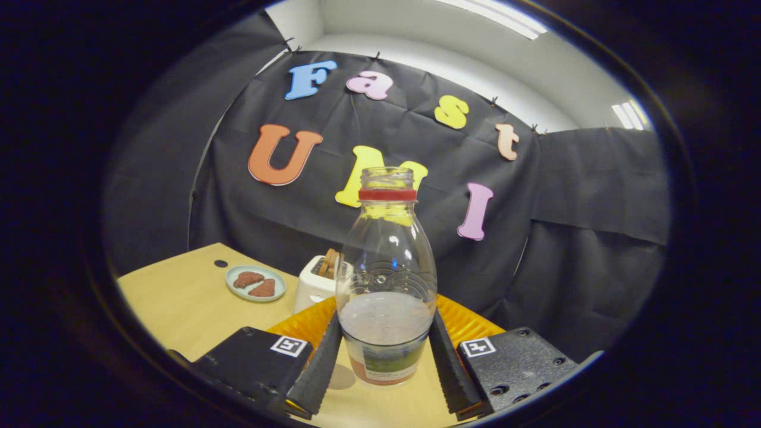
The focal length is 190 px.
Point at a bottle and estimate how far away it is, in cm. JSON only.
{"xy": [387, 266], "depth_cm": 9.1}
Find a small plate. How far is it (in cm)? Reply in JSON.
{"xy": [241, 292], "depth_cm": 40.7}
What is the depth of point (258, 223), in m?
0.692
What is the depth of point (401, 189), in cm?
9.5
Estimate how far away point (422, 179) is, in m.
0.824
